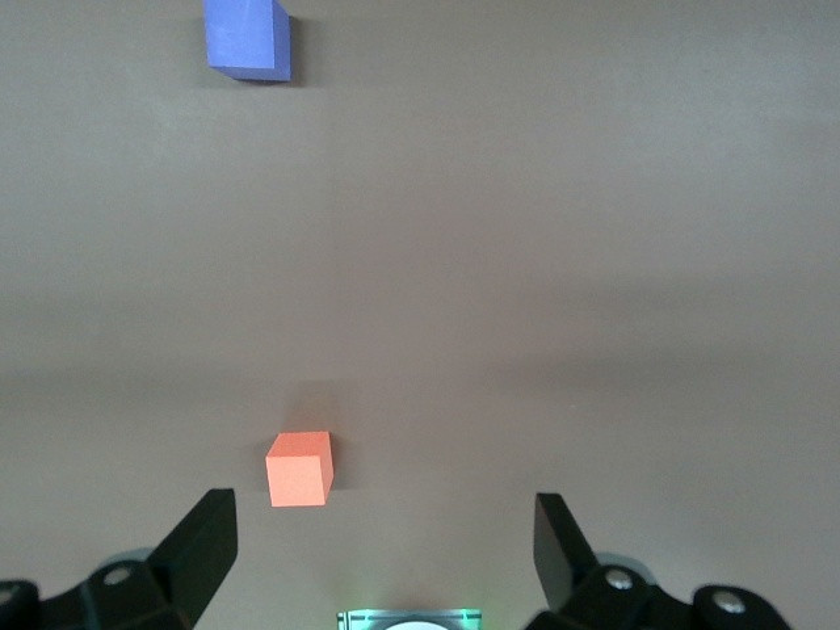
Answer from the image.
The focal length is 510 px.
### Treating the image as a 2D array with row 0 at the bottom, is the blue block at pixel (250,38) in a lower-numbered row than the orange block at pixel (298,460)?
no

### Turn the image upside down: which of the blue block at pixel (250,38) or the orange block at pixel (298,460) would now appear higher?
the orange block

